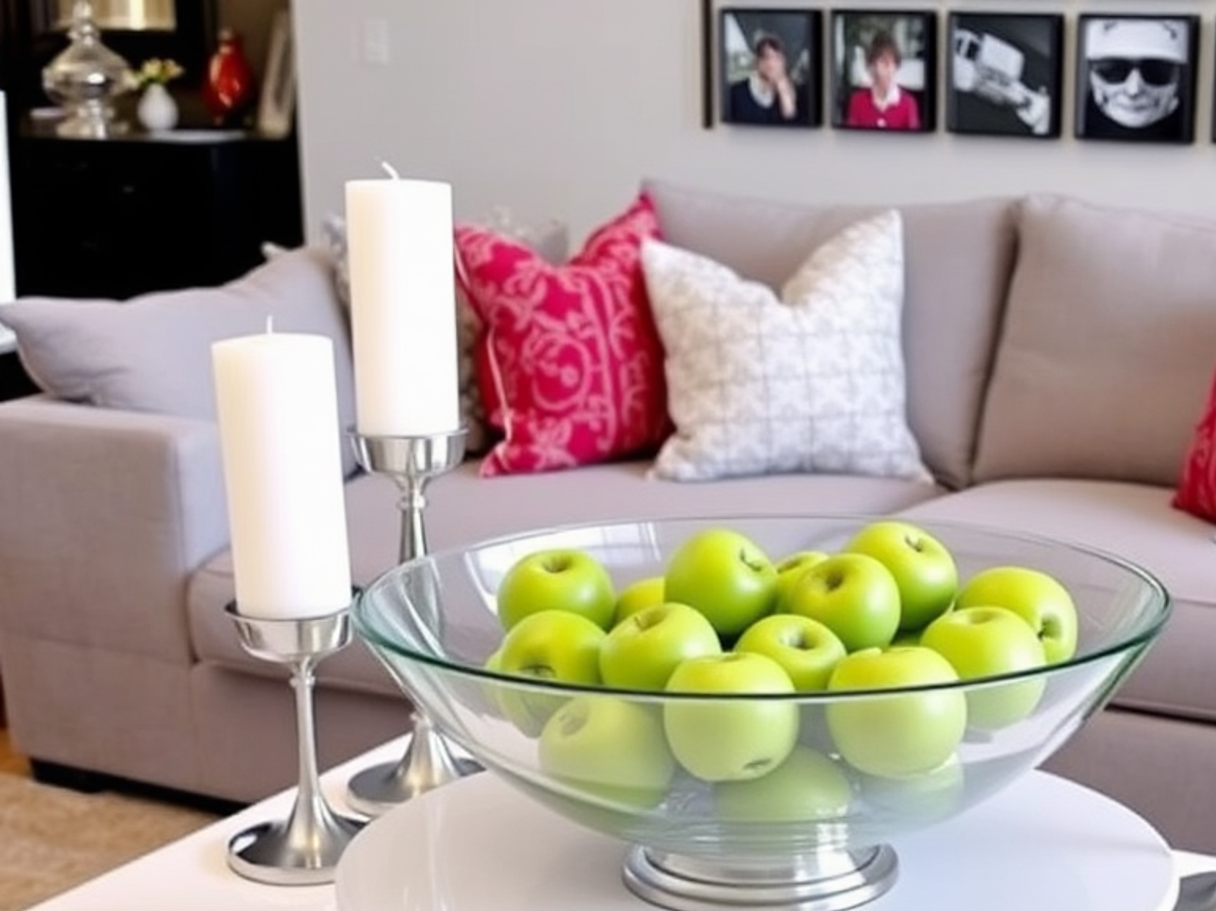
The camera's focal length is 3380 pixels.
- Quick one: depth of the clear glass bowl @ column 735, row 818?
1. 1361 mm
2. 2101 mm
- 1
